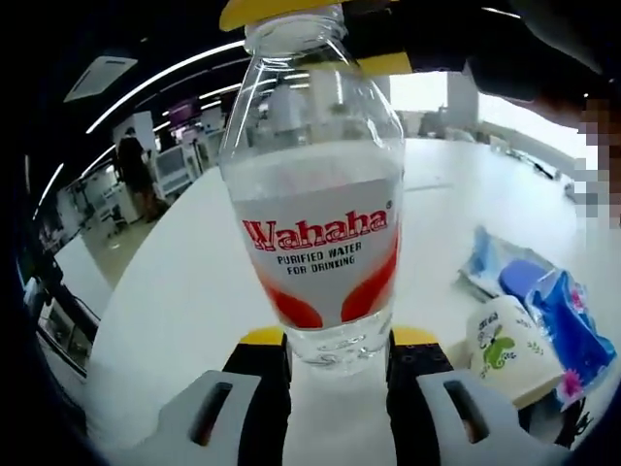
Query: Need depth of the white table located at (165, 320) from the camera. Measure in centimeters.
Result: Close to 17.1 centimeters.
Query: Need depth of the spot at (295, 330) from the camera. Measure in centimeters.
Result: Close to 7.4 centimeters.
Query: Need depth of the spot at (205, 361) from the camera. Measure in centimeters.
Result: Close to 13.8 centimeters.
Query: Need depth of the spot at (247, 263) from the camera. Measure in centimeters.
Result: Close to 24.6 centimeters.
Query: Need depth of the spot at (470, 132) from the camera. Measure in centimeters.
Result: Close to 166.9 centimeters.
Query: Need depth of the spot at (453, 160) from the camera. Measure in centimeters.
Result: Close to 57.9 centimeters.
